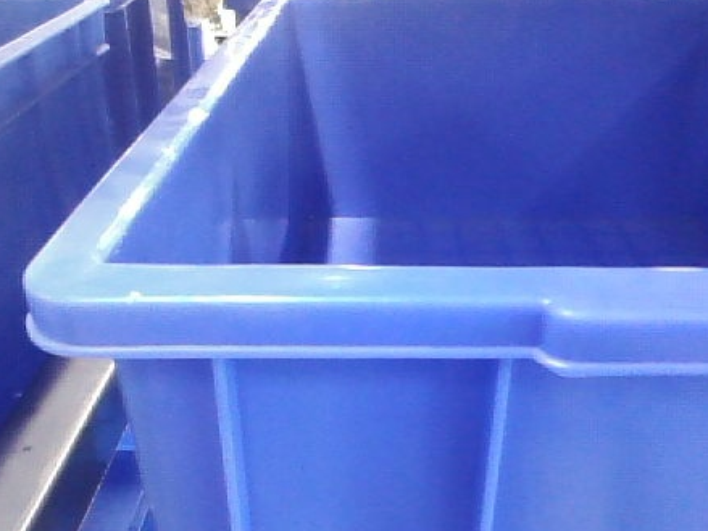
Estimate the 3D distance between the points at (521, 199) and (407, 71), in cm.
13.3
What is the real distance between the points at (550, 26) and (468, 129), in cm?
9.1
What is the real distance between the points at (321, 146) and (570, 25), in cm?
20.1
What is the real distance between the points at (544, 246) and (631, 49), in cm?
15.4
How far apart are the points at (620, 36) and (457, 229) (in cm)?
17.9
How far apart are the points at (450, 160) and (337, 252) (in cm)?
11.9
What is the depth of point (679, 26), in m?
0.573
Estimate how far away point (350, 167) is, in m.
0.627
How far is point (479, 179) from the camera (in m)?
0.628
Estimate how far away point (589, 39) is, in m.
0.578
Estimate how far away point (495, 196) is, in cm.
63.0
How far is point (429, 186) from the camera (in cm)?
63.2
